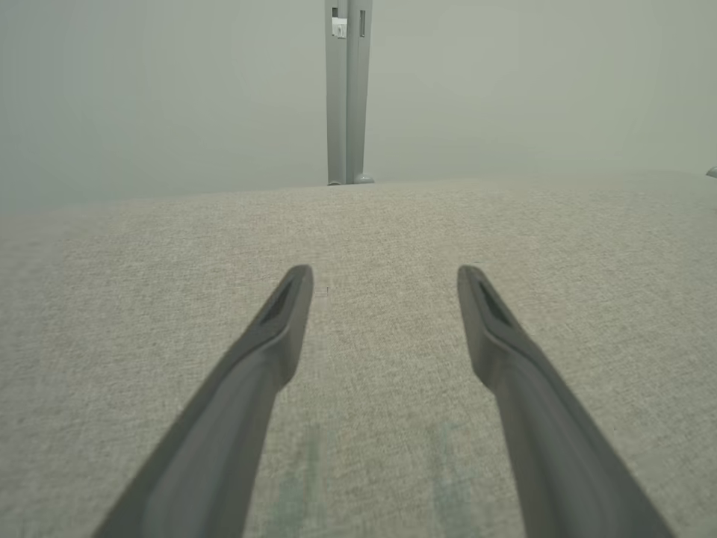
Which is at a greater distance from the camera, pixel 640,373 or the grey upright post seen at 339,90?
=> The grey upright post seen at 339,90 is further away.
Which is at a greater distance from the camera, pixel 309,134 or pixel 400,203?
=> Pixel 309,134 is further away.
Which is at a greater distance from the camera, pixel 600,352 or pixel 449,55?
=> Pixel 449,55 is further away.
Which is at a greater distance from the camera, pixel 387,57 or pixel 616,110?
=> Pixel 616,110 is further away.
